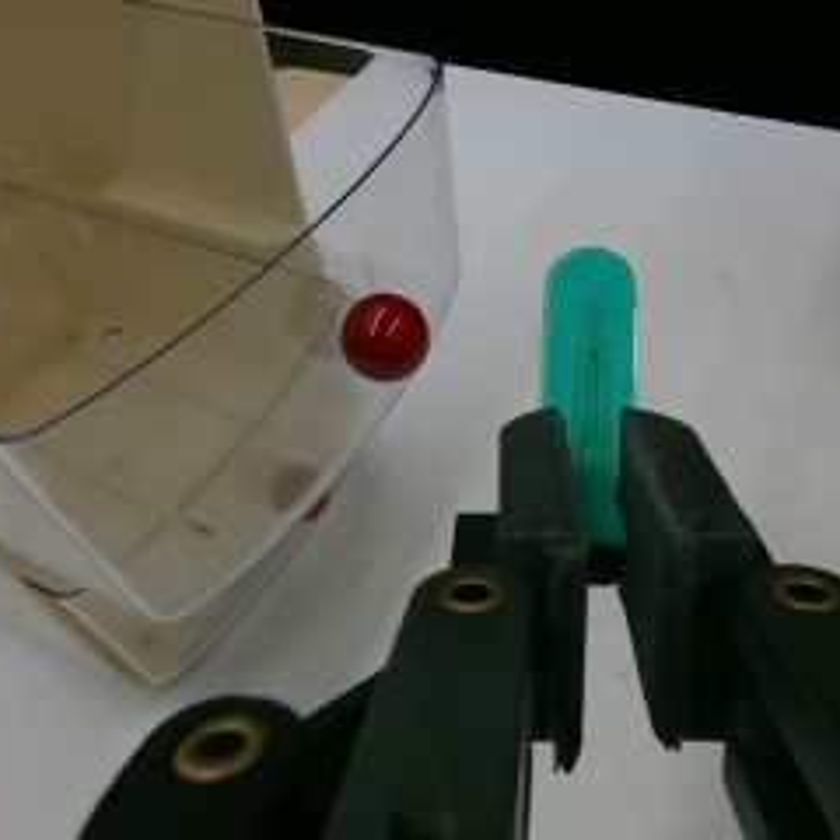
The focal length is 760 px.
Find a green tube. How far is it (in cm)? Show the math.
Pixel: (586, 372)
Edges: (544, 399), (635, 399)
Apparent size = 635 - 544 = 91 px
True size ≈ 1.4 cm
Distance from the camera = focal length × true size / apparent size = 760 × 1.4 / 91 = 11.7 cm
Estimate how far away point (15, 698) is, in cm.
25.3
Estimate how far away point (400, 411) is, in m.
0.332
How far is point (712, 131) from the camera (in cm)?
45.7
